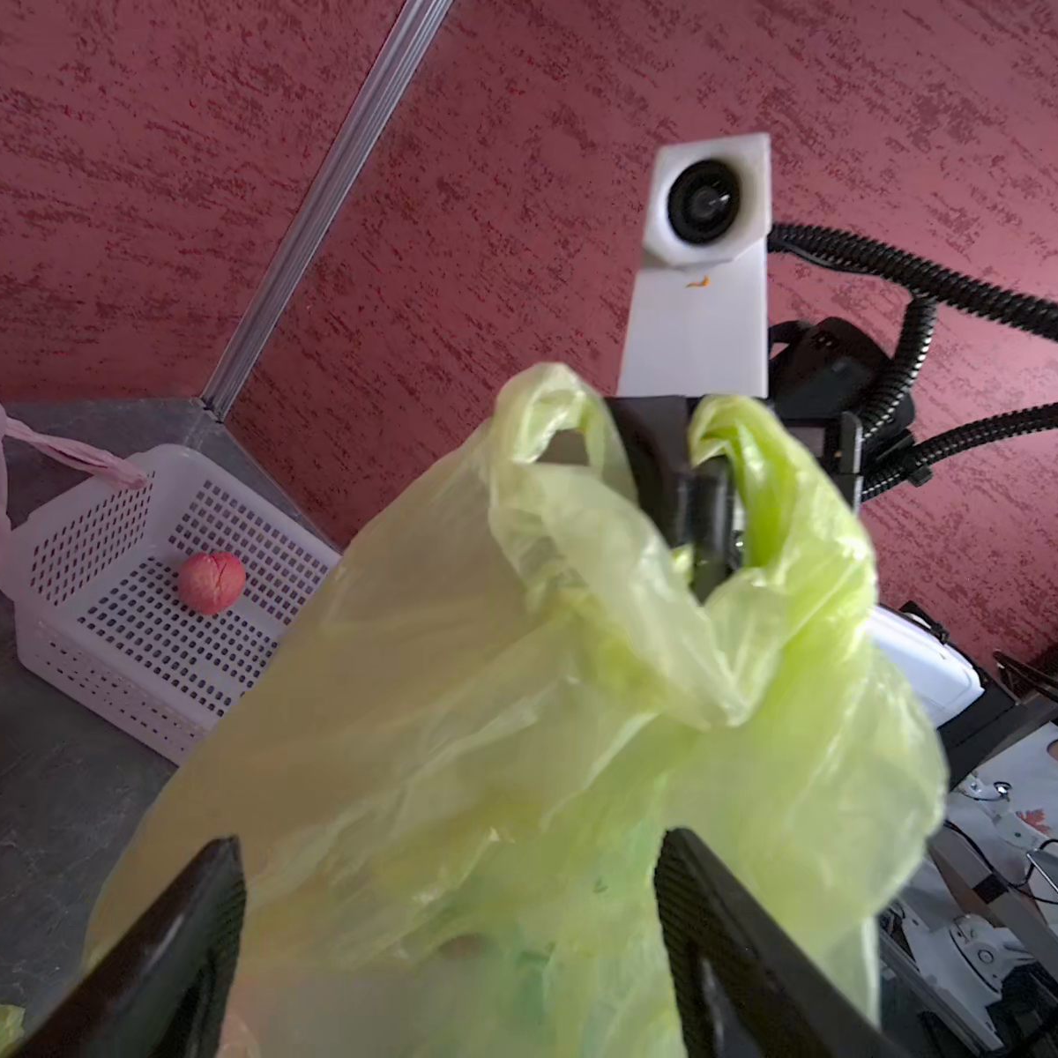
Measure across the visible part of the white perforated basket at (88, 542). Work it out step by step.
True size ≈ 24.9 cm
Opposite edges: (64, 694), (237, 477)
Size in the image = √((237 - 64)² + (694 - 477)²) = 278 px
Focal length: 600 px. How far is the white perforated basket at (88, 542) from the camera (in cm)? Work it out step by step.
Depth = focal length · true size / size in the image = 600 · 24.9 / 278 = 53.7 cm
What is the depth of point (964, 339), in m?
0.621
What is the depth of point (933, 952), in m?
1.076
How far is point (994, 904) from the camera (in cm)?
68.2
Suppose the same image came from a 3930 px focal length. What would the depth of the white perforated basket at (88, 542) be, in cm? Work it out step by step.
Depth = focal length · true size / size in the image = 3930 · 24.9 / 278 = 352.0 cm
